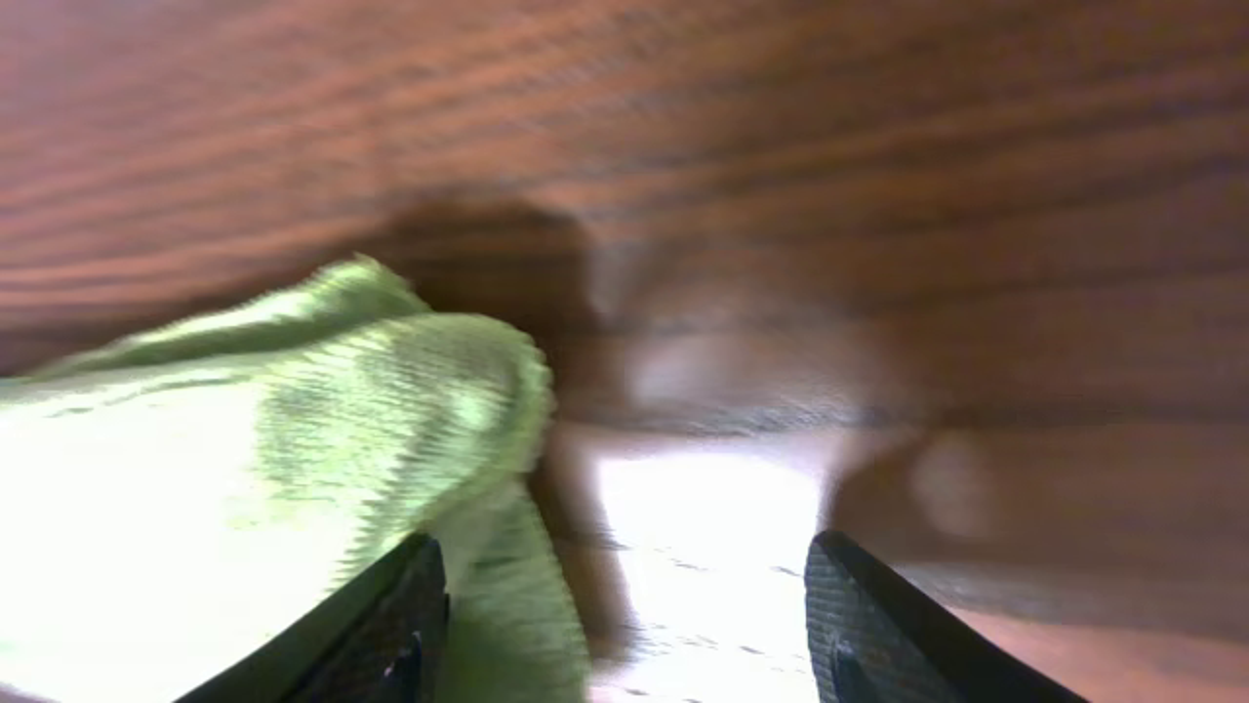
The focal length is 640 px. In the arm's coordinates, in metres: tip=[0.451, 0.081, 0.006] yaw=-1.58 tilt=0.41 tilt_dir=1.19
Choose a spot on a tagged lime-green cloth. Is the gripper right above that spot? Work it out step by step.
Tagged lime-green cloth: pixel (371, 457)
Spot straight below the gripper: (653, 526)
Gap right in the picture ≈ -0.031 m
Gap up in the picture ≈ 0.021 m
Picture right, in the arm's axes = (cos(yaw), sin(yaw)) = (cos(-1.58), sin(-1.58)) = (-0.009, -1.000)
Picture up, in the arm's axes = (-sin(yaw), cos(yaw)) = (1.000, -0.009)
Move = gap right · picture right + gap up · picture up = -0.031 · (-0.009, -1.000) + 0.021 · (1.000, -0.009) = (0.021, 0.031) m
Target = tip + move = (0.451, 0.081) + (0.021, 0.031) = (0.472, 0.112) m
Length of the move = √(0.021² + 0.031²) = 0.037 m
Lined up (within 0.02 m)? 0.037 ≥ 0.02, so no
